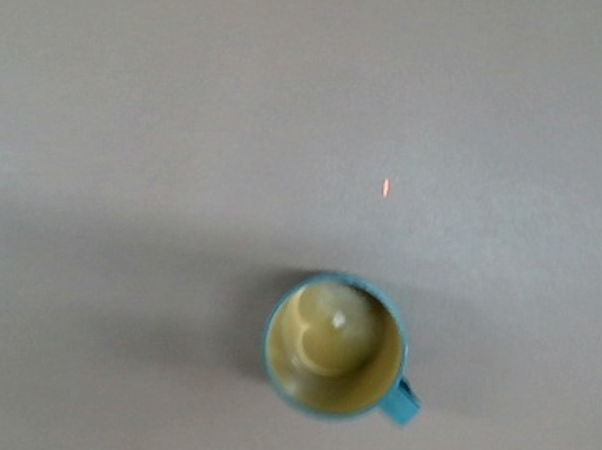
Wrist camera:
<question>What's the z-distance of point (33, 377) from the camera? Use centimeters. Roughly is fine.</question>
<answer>Maybe 46 cm.</answer>
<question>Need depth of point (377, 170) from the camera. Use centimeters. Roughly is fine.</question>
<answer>Maybe 44 cm.</answer>
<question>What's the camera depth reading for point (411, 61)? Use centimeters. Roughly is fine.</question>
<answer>It's about 44 cm away.</answer>
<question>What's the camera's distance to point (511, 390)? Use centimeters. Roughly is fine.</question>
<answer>Point (511, 390) sits about 43 cm away.</answer>
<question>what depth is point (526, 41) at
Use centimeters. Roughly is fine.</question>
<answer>Approximately 44 cm.</answer>
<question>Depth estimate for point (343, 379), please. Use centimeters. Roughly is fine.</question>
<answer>The depth is 44 cm.</answer>
